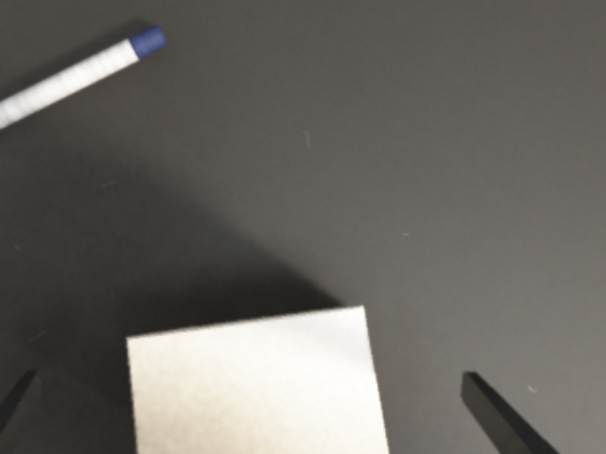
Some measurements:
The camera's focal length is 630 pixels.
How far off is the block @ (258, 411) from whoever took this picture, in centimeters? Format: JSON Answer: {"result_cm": 15.6}
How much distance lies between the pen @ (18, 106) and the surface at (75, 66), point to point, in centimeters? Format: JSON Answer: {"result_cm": 2.7}
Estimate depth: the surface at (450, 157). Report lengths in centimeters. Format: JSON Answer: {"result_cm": 23.0}
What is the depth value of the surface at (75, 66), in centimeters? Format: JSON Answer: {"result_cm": 22.7}
